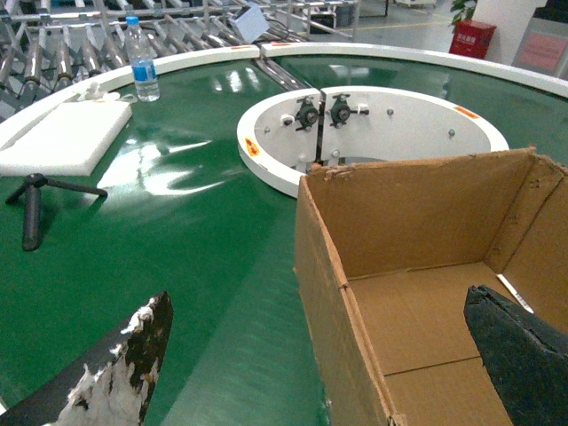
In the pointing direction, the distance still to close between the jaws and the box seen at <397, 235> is 33.0 centimetres.
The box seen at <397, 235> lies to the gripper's right.
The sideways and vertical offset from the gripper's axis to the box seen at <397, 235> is 13.5 centimetres right and 19.3 centimetres down.
